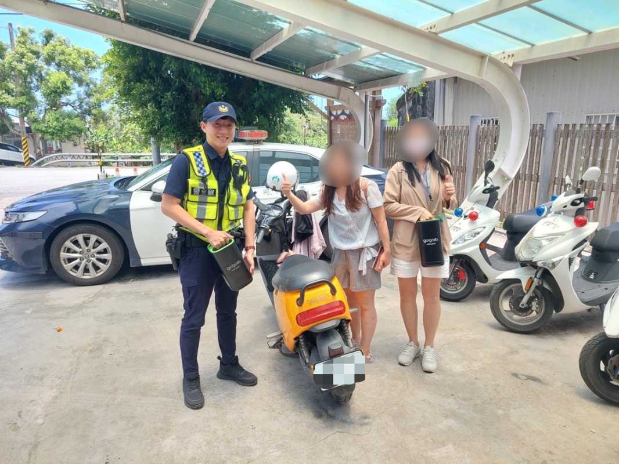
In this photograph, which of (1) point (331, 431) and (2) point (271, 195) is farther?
(2) point (271, 195)

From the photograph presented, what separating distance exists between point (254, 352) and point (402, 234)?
4.86ft

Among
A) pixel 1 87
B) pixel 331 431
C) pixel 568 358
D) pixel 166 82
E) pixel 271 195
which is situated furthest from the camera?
pixel 1 87

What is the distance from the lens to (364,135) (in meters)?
8.84

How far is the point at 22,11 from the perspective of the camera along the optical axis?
6.21 metres

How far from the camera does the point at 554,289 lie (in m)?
3.56

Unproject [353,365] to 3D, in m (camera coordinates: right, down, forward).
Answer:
(0.24, 0.73, 2.42)

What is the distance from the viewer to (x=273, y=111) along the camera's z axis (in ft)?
30.8

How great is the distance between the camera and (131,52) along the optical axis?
8258 millimetres

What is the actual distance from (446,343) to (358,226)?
1419 millimetres

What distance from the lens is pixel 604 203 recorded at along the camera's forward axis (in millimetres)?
5922

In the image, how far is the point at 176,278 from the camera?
5215 mm

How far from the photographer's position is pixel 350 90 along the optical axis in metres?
8.74

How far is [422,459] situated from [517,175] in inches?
240

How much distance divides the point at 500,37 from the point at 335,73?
3221 millimetres

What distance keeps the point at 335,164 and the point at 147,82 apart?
6.99 meters

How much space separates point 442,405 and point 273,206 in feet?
6.23

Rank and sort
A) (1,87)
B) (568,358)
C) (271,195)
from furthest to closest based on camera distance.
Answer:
(1,87)
(271,195)
(568,358)

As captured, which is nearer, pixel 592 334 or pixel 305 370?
pixel 305 370

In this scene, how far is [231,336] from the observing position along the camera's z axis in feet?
9.75

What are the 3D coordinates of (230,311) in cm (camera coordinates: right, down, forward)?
(-53, 53, 292)

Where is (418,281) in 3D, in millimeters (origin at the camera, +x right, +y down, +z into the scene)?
(1310, 594, 5266)
